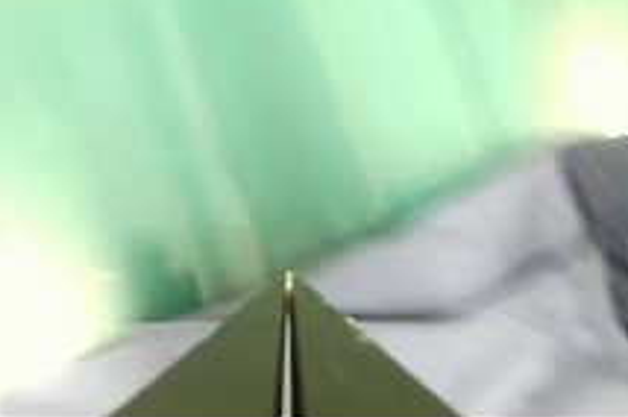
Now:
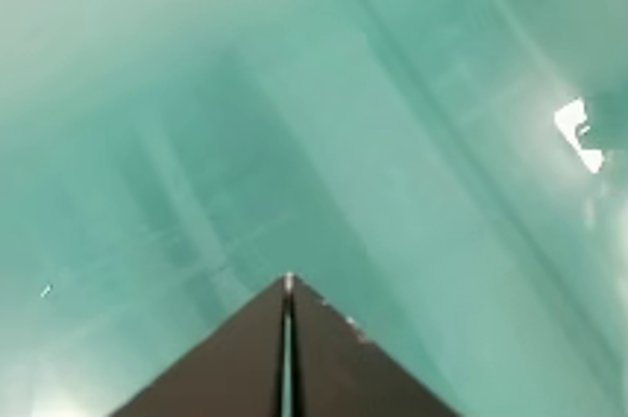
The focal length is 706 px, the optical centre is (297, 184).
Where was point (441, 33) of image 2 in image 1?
out of view
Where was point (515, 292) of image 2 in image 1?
out of view
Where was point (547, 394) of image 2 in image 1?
out of view
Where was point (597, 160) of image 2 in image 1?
out of view
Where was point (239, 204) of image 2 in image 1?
[383, 212]
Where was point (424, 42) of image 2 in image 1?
out of view
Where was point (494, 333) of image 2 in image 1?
out of view
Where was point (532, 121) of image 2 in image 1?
out of view
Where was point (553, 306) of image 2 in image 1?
out of view
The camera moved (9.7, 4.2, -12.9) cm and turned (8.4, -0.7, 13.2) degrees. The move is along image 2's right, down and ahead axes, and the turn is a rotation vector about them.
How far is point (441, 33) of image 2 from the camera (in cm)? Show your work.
In image 1: out of view, so can't triangulate
Depth ~ 54.6 cm
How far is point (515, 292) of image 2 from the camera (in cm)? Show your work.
In image 1: out of view, so can't triangulate
Depth ~ 47.9 cm
